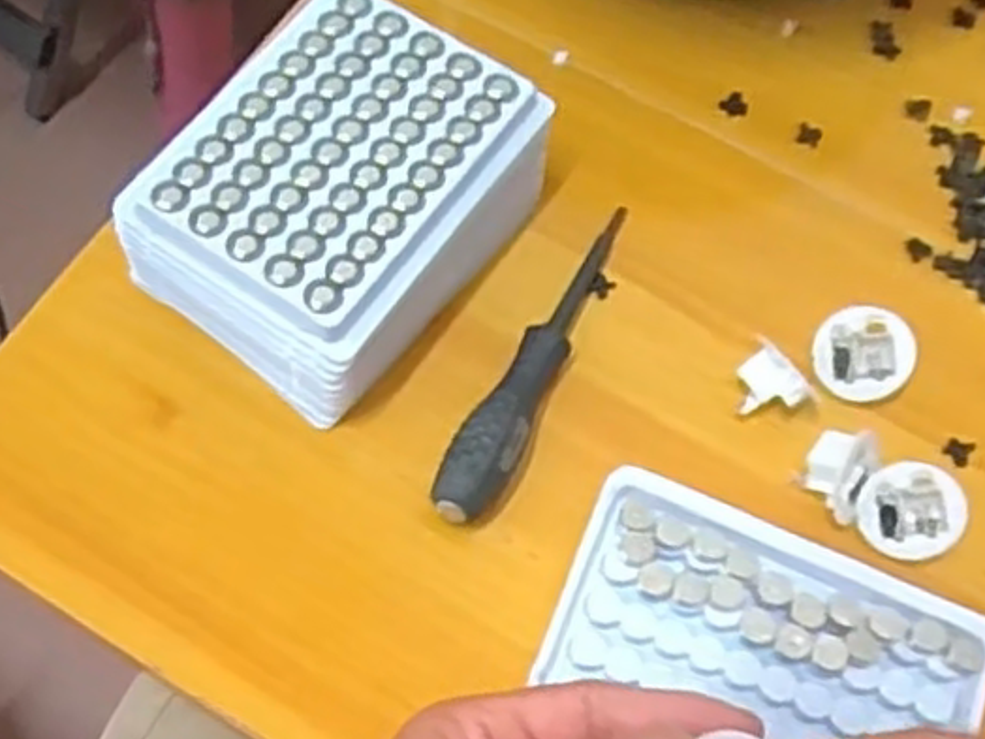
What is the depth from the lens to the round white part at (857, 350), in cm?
42.2
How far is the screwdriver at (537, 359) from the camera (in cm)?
41.6
